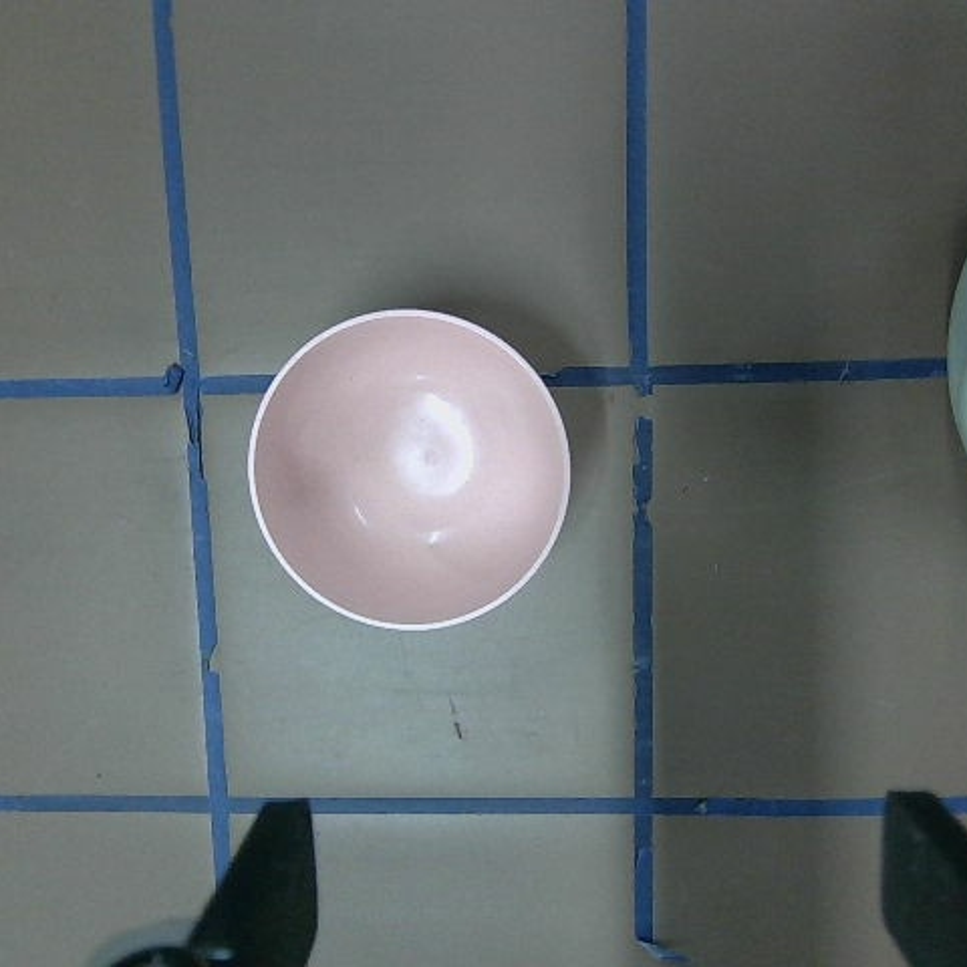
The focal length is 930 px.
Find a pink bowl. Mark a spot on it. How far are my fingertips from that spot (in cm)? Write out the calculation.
Where the fingertips would meet: pixel (591, 821), depth ≈ 16.0 cm
Pink bowl: pixel (409, 468), depth ≈ 48.8 cm
Forward = object depth - fingertip depth = 48.8 - 16.0 = 32.8 cm
Right of the fingertips ≈ -7.1 cm
Down from the fingertips ≈ -6.5 cm
Straight-line distance = √(forward² + right² + down²) = √(32.8² + (-7.1)² + (-6.5)²) = 34.2 cm
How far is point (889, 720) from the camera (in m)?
0.504
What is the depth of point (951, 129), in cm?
46.0
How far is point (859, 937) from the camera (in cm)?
52.2
